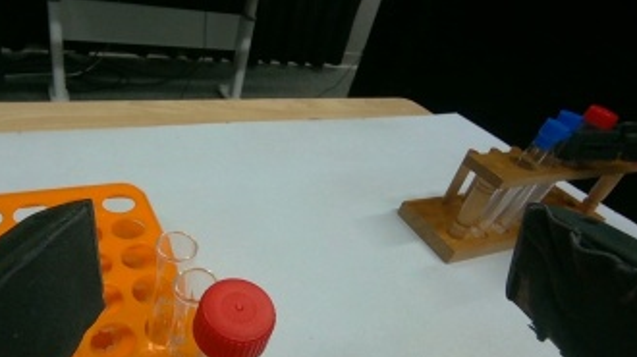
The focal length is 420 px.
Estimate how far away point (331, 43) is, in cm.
259.3
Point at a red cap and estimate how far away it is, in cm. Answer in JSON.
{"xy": [234, 321], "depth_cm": 10.4}
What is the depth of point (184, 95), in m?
1.909
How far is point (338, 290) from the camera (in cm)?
29.4
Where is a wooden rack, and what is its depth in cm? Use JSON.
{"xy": [443, 217], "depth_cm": 37.1}
